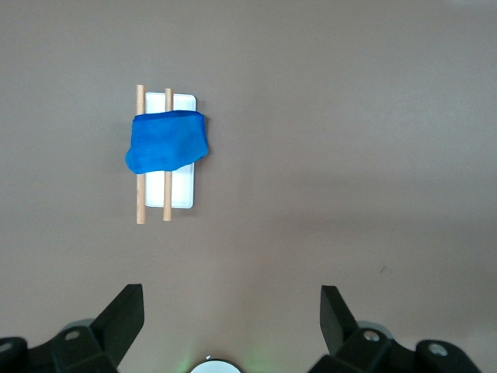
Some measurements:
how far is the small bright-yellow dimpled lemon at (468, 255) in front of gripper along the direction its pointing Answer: No small bright-yellow dimpled lemon in view, so I can't say.
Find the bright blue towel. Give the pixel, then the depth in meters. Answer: (167, 141), 0.524 metres
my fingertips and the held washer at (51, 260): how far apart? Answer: There isn't a held washer in this view.
